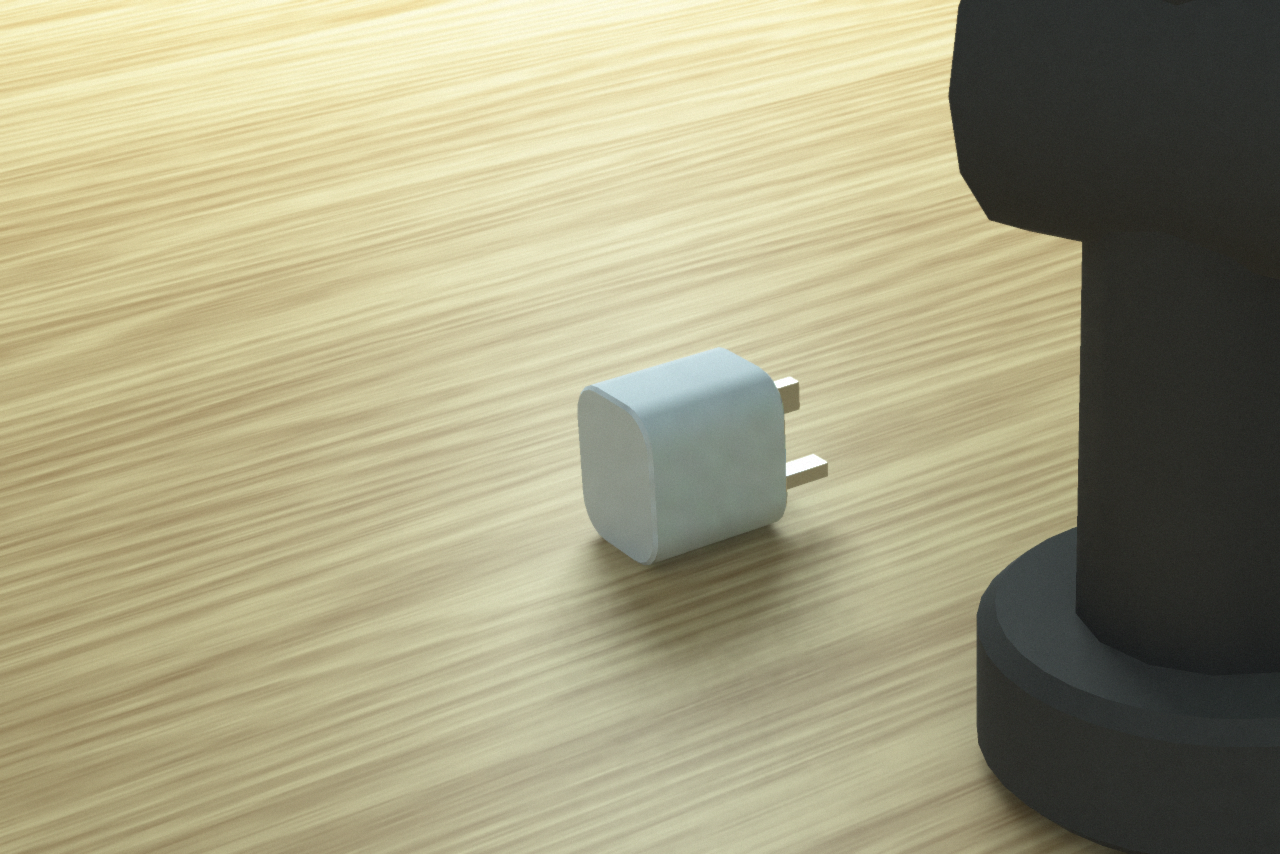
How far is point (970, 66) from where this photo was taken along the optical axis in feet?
1.598

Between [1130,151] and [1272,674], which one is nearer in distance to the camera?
[1130,151]

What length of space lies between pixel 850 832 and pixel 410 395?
0.880 ft

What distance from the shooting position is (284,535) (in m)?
0.676

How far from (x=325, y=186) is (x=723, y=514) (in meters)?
0.343

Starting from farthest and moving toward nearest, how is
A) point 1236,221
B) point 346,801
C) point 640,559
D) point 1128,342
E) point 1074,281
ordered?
point 1074,281 > point 640,559 > point 346,801 > point 1128,342 > point 1236,221

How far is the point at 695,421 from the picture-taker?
634 millimetres

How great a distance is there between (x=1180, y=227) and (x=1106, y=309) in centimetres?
2.9

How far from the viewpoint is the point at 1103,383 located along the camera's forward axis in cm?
50.7

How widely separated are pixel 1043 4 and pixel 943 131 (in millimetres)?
485

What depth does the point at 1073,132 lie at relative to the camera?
18.78 inches

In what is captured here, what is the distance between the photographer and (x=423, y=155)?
38.08 inches

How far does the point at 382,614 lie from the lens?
0.633m

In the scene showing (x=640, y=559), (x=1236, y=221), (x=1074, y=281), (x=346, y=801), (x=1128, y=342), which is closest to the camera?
(x=1236, y=221)

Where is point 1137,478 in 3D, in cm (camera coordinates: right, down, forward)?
(9.9, 1.0, 50.7)

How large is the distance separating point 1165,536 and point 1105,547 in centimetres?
1.6

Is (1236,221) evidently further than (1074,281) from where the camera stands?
No

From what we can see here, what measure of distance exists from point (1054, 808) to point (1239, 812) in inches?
1.54

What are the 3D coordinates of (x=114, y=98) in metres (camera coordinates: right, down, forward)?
(-0.219, -0.137, 1.060)

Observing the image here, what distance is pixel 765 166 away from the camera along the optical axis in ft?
3.061

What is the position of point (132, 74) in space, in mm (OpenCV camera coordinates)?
(-218, -152, 1092)

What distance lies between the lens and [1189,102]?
0.460 m
